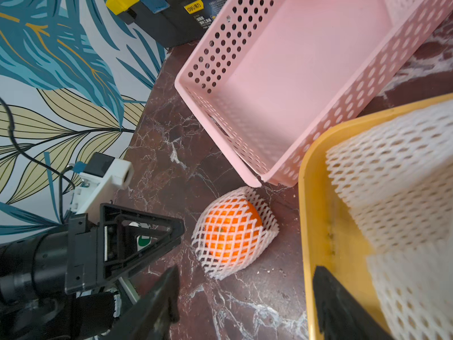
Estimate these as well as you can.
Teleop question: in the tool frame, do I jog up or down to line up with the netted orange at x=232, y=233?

Down.

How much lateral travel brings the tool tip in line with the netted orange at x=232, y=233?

1.4 cm to the left.

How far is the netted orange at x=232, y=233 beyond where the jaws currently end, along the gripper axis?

9.4 cm.

